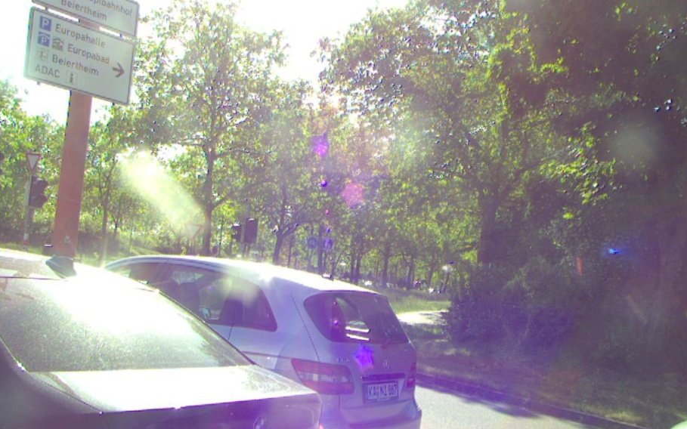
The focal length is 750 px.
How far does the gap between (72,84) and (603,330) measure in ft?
37.0

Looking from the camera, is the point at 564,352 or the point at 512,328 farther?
the point at 512,328

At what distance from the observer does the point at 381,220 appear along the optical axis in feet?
99.9

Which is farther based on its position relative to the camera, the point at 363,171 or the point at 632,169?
the point at 363,171

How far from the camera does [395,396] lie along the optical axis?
5.64 meters

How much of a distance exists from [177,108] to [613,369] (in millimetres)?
27441

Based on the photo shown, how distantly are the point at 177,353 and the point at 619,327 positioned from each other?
44.8ft

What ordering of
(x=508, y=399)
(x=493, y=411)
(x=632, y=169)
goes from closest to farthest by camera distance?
(x=493, y=411) → (x=508, y=399) → (x=632, y=169)

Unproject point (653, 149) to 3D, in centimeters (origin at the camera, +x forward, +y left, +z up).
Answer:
(1197, -487, 96)

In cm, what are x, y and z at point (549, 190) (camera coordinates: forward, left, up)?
(1585, -431, 45)

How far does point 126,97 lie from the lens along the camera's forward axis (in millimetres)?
13918

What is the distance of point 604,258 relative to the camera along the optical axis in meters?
18.6

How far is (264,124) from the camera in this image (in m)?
34.0

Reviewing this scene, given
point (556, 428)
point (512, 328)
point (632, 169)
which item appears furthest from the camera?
point (512, 328)

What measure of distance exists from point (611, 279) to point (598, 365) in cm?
312

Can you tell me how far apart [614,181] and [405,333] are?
876cm

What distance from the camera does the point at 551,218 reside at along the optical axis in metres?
16.7

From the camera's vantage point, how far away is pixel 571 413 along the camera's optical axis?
1135 centimetres

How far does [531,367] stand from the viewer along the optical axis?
48.8 feet

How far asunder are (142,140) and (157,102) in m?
2.63

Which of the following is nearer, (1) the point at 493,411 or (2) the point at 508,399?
(1) the point at 493,411

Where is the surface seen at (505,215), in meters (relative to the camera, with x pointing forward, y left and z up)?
(35.78, -7.74, -0.12)

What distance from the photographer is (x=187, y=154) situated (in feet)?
134
